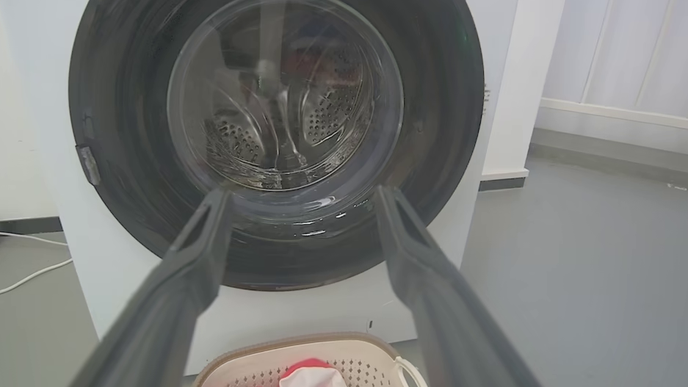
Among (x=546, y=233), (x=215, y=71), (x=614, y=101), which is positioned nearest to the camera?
(x=215, y=71)

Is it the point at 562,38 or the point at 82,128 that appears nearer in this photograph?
the point at 82,128

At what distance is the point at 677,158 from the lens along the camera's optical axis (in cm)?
164.1

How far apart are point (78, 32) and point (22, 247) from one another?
957mm

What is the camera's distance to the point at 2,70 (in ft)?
2.516

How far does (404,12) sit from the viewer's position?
404mm

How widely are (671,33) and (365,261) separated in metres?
1.805

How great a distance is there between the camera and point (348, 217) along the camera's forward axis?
1.727 feet

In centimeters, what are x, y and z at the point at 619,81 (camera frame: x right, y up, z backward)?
(125.5, 51.3, -165.0)

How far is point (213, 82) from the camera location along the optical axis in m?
0.444

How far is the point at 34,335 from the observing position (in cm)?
70.4

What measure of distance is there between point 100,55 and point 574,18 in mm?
1941

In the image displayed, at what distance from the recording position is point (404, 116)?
482 millimetres

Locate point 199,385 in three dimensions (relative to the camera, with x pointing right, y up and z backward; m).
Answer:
(-0.196, -0.260, -0.482)

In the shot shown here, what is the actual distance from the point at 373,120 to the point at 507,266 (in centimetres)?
69.4

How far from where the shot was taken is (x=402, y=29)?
417 millimetres

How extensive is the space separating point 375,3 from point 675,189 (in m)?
1.666

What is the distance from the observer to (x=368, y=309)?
655 mm

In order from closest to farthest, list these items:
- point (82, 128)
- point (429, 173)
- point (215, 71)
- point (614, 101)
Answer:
point (82, 128) < point (215, 71) < point (429, 173) < point (614, 101)

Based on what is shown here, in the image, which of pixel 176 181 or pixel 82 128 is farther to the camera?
pixel 176 181

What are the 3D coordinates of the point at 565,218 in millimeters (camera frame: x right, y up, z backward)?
(732, -83, -1234)

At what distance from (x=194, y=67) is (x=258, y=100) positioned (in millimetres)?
91

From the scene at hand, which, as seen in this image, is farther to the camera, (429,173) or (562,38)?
(562,38)
